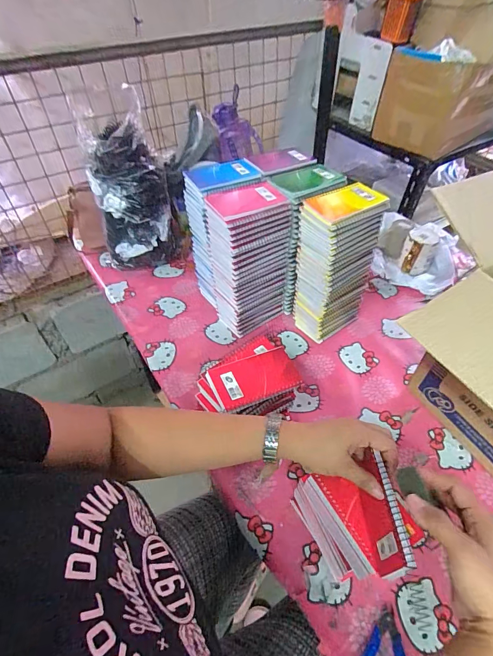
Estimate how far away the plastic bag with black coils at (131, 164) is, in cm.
86.9
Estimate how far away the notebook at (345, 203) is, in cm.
63.9
